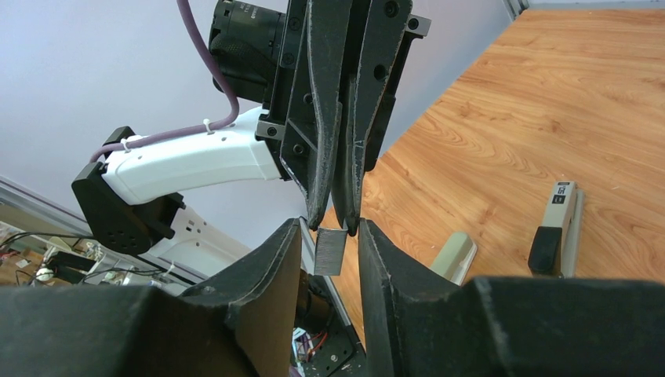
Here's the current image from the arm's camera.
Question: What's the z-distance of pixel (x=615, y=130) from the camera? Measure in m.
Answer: About 0.46 m

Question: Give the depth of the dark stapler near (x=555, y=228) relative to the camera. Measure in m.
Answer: About 0.39 m

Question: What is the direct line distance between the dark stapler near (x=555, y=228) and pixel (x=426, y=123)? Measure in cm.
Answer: About 41 cm

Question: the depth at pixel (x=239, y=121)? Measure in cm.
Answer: About 33 cm

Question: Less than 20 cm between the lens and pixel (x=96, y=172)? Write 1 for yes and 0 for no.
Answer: 0

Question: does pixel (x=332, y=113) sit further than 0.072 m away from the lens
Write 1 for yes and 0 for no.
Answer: 1

